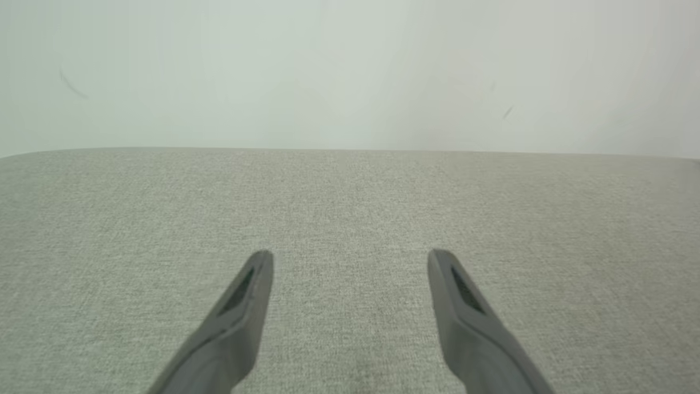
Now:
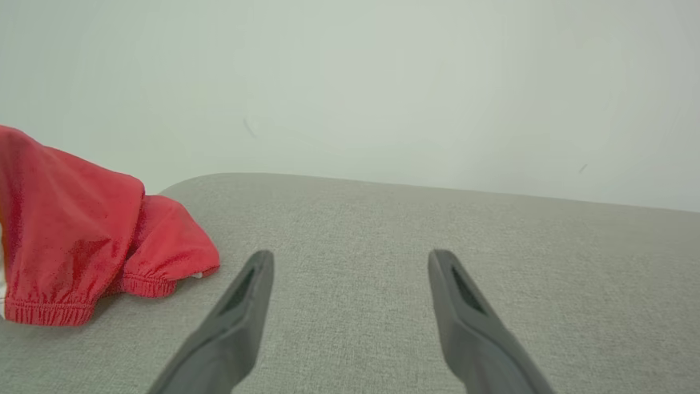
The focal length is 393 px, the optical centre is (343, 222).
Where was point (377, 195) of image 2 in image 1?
[254, 169]
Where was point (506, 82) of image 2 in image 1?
[419, 5]
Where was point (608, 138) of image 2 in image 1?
[538, 73]
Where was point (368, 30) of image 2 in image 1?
out of view
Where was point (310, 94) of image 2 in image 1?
[158, 30]
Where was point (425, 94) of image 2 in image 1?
[317, 25]
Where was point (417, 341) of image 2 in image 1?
out of view
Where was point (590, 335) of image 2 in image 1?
[602, 392]
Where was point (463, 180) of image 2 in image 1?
[375, 136]
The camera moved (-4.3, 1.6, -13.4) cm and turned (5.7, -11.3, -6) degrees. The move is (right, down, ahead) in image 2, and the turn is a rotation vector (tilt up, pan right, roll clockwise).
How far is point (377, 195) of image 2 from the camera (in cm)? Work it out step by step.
In image 1: (254, 169)
Lens distortion: small
Without the rotation = (254, 169) rotated by (-5.7, 11.3, 6) degrees = (337, 205)
Parallax in x = 337 − 377 = -40 px
Pixels from centre = 337 − 343 = -6 px
Depth = (focal length × move right − pixels from centre × move ahead) ÷ parallax = (393 × (-4.3) − (-6) × (-13.4)) ÷ (-40) = (-1689.9 − 80.4) ÷ (-40) = -1770.3 ÷ (-40) = 44.3 cm
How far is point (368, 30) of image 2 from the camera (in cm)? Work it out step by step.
In image 1: out of view, so can't triangulate
Estimated depth ≈ 55.9 cm
